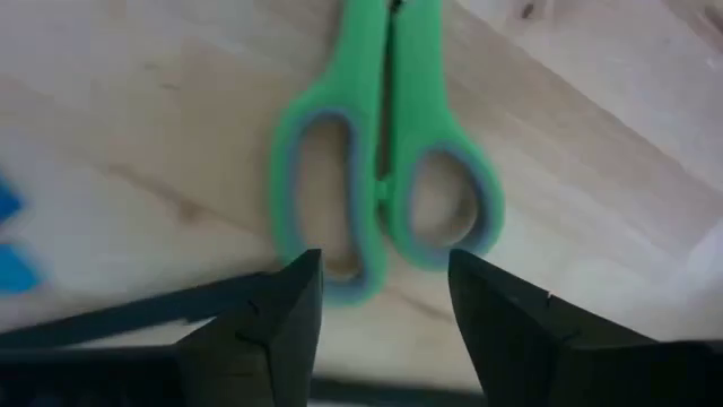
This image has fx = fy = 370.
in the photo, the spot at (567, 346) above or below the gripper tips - below
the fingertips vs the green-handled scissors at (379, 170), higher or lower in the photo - lower
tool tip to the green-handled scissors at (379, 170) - 0.03 m
